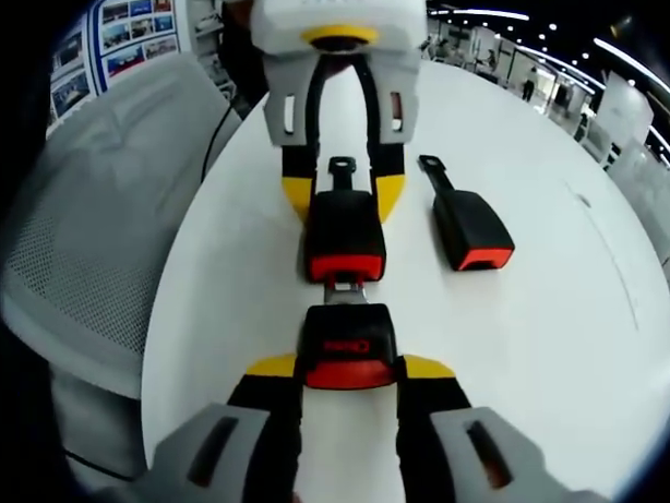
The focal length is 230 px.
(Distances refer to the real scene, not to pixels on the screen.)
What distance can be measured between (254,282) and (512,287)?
0.204 metres

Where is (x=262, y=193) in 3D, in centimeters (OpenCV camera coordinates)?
(-7.2, -5.8, 21.7)

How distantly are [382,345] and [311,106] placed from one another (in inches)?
5.81

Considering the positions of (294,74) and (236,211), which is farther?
(236,211)

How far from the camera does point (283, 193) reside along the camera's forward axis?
0.215 metres

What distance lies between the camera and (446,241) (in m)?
0.164

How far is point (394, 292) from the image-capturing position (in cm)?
15.2

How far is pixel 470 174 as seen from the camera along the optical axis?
0.767 ft

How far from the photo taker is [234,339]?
0.135 m

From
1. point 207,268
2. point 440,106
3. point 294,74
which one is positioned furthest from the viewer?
point 440,106

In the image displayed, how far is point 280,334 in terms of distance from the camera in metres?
0.138

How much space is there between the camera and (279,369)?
0.088 meters

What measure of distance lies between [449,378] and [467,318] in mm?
77

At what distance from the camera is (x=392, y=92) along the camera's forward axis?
11.6cm

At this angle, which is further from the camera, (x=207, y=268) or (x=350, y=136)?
(x=350, y=136)

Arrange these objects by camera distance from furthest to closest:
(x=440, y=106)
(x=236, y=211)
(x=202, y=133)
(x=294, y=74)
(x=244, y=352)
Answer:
(x=440, y=106)
(x=202, y=133)
(x=236, y=211)
(x=244, y=352)
(x=294, y=74)

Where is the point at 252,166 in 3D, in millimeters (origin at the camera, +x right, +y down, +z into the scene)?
(-98, -101, 249)

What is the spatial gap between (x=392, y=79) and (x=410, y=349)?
16.8 cm

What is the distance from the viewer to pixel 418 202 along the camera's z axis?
203 millimetres

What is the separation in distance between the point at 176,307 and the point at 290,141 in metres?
0.151

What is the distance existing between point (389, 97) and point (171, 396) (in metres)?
0.247

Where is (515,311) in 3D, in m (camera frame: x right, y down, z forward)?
(0.141, 0.047, 0.135)

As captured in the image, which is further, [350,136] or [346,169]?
[350,136]
